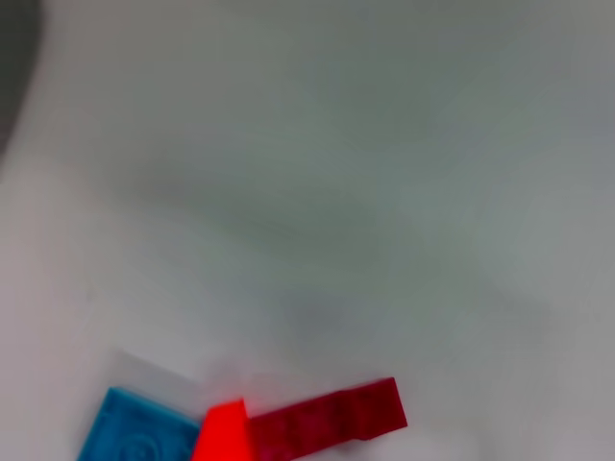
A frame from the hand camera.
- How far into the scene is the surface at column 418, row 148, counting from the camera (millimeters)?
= 208
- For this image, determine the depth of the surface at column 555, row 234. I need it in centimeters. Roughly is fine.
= 20
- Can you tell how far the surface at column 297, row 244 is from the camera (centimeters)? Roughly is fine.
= 20
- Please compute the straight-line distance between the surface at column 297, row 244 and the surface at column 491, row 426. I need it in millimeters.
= 87
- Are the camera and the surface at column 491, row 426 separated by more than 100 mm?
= Yes
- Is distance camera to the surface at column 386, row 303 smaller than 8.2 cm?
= No
